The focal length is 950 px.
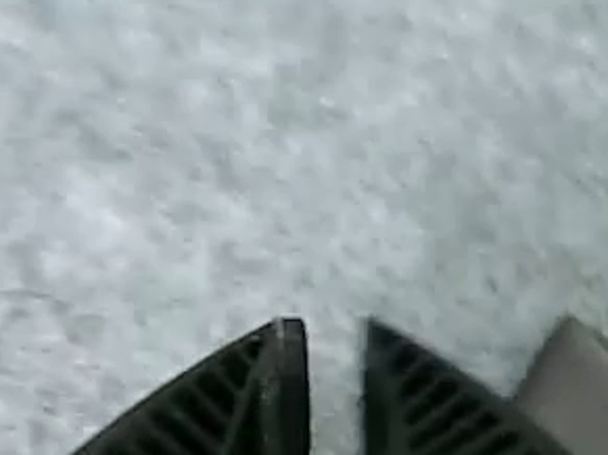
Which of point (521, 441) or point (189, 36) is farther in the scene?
point (189, 36)

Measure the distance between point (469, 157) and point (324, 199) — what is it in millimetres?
27

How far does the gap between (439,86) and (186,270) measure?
5.5cm

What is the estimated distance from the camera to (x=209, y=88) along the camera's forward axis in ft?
0.521

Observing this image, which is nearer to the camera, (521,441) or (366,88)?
(521,441)

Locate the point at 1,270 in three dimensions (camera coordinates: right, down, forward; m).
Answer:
(-0.052, 0.007, 0.165)

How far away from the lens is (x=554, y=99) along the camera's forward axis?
0.545 ft

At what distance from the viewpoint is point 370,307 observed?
0.175 meters

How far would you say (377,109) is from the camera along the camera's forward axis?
0.163 metres

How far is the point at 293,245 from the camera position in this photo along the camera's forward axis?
0.555 feet

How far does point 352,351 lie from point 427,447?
7.3 cm

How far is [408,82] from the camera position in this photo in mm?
162

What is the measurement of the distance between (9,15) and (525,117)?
0.089 metres

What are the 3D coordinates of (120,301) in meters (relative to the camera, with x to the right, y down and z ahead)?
(-0.032, 0.013, 0.169)

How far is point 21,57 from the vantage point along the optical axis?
156 mm

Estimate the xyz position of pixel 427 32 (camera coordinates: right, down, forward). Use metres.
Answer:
(0.021, -0.033, 0.160)

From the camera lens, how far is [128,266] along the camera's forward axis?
6.57 inches

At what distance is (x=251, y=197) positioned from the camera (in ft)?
0.543

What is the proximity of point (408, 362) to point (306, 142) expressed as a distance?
52mm

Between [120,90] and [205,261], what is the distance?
0.109 ft
